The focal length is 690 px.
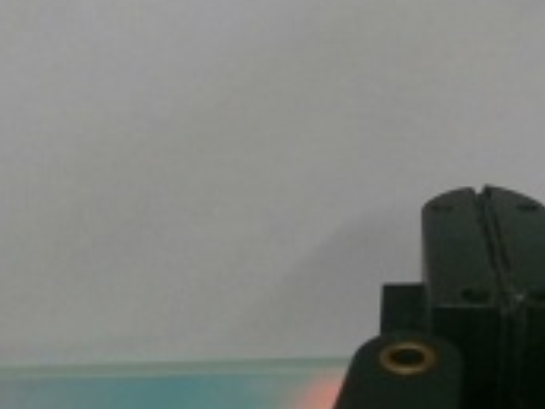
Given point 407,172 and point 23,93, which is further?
point 23,93

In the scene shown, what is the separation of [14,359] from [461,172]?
85mm

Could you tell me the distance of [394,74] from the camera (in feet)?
0.472

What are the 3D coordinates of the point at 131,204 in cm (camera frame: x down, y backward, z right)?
(0.0, -14.0, -2.6)

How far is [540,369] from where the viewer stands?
2.26 inches

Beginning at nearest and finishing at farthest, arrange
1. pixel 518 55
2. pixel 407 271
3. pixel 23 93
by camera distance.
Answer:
pixel 407 271
pixel 518 55
pixel 23 93

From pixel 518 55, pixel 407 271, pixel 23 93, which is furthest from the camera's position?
pixel 23 93

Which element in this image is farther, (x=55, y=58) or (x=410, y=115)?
(x=55, y=58)

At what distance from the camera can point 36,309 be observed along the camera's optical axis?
13.1 centimetres

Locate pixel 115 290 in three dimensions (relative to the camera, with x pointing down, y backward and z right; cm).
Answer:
(1.5, -13.0, -2.7)

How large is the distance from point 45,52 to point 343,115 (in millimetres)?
72

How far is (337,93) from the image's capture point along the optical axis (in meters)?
0.144

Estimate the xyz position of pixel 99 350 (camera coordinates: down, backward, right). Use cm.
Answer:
(2.5, -12.4, -2.8)

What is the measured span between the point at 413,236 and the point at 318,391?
0.032 meters

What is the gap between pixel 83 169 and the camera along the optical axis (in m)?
0.147

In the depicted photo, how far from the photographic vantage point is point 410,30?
150 millimetres

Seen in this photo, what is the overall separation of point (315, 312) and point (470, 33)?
7.2 centimetres

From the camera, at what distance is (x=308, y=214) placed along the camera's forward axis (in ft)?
0.426

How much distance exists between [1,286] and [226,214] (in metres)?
0.042

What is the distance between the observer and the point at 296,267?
12.4 cm

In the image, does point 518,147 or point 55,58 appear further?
point 55,58

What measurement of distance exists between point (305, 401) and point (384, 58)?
75 millimetres

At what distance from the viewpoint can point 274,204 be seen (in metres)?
0.133
